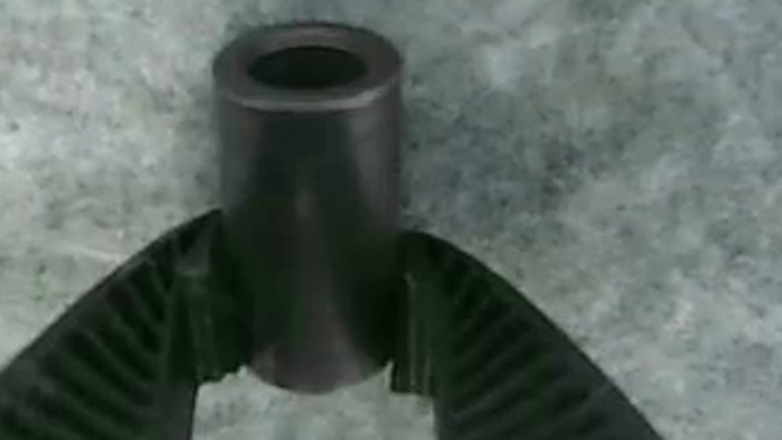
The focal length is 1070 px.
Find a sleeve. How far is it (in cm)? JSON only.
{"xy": [305, 165], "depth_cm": 10.3}
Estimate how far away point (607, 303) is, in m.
0.127
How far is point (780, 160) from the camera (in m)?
0.122
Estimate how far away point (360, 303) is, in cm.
11.2
